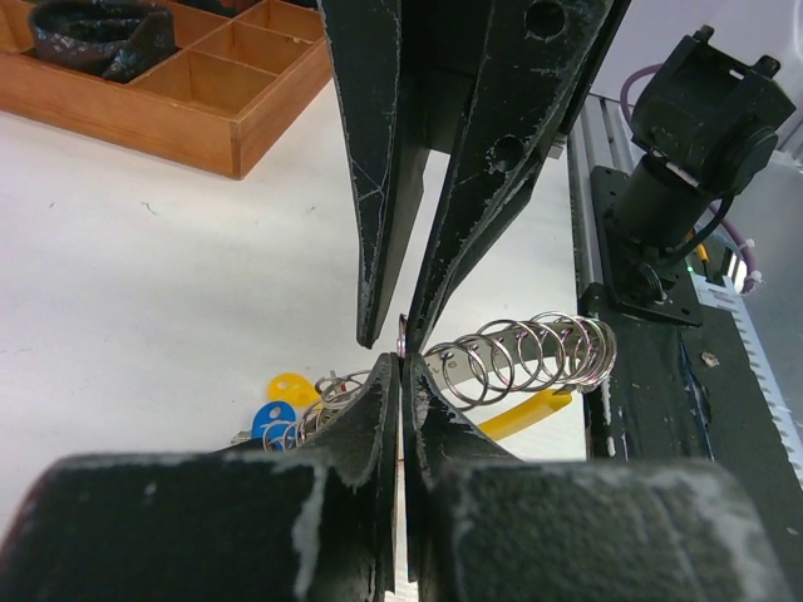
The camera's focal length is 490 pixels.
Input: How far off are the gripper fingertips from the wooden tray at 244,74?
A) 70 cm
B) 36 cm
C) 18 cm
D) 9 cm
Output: B
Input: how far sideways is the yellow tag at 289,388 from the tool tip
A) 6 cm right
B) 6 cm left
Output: B
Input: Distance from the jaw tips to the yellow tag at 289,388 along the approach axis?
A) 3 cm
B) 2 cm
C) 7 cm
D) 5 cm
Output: D
